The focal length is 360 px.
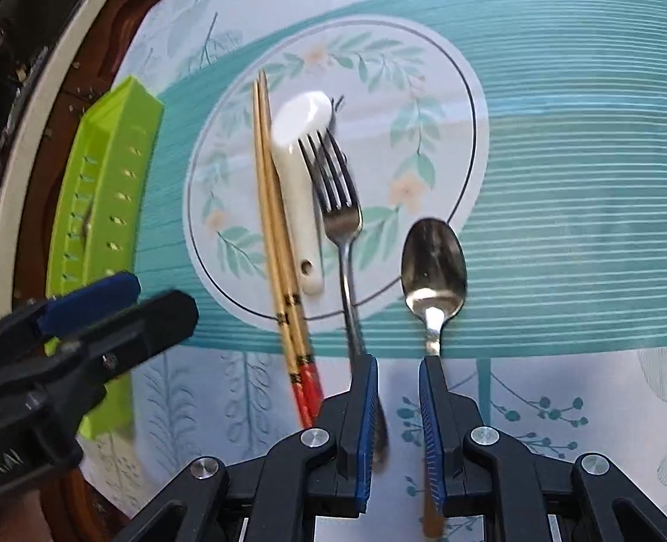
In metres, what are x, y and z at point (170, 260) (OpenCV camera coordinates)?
(-0.121, -0.008, 0.247)

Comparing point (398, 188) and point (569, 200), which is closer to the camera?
point (569, 200)

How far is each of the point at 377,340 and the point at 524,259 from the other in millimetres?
77

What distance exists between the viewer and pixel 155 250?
25.8 centimetres

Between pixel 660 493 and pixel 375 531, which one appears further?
pixel 375 531

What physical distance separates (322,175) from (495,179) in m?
0.09

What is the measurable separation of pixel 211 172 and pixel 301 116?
86mm

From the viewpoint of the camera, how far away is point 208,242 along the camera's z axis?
228mm

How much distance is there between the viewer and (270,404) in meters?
0.19

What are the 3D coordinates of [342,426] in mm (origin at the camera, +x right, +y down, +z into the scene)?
(1, 39, 85)

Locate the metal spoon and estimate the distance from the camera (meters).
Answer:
(433, 270), 0.146 meters

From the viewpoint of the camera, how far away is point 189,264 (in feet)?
0.77

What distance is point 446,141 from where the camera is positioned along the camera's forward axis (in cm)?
16.2

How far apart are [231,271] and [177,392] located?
0.321ft

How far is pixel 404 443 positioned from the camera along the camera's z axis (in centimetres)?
15.2

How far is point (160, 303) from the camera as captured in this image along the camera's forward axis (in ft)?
0.37

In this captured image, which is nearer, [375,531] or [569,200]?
[569,200]

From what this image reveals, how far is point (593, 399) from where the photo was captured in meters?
0.12
